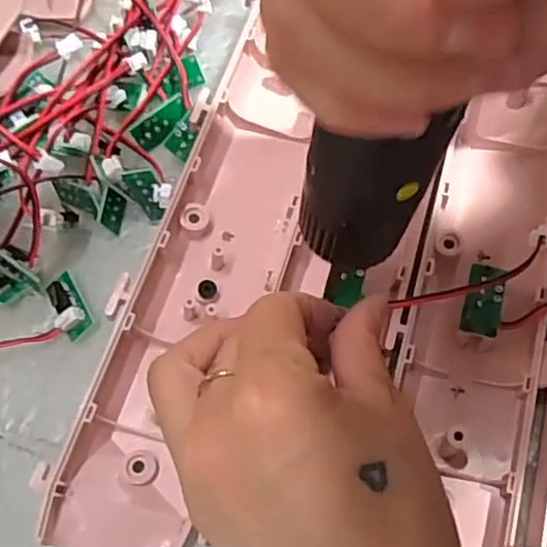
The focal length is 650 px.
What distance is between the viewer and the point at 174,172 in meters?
0.314

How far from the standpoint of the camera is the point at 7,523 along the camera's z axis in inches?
10.16

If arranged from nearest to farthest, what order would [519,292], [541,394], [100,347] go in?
[541,394] < [519,292] < [100,347]

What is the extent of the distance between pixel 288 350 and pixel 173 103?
177 mm

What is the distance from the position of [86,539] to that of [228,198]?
156 millimetres

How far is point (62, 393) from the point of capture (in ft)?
0.908

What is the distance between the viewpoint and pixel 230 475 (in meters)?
0.171

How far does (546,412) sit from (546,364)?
1.8cm

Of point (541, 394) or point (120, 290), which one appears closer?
point (541, 394)

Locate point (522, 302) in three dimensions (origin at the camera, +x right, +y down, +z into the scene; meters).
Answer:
(0.099, 0.012, 0.251)

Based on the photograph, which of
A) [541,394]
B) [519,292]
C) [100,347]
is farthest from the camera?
[100,347]

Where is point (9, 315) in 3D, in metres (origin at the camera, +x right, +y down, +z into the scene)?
(-0.111, 0.019, 0.291)

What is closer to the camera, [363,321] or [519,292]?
[363,321]

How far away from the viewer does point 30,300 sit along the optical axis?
29.5cm

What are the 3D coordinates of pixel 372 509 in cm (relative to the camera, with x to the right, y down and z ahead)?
(2.6, 6.2, 16.5)

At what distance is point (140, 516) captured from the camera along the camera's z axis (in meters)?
0.244

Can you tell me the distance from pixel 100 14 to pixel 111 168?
0.405 feet

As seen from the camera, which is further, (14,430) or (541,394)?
(14,430)

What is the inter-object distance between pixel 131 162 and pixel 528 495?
0.228 m

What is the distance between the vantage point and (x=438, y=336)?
0.260 metres

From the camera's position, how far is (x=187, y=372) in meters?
0.215

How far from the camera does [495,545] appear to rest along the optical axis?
21.5 centimetres

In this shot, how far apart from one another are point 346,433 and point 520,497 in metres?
0.086
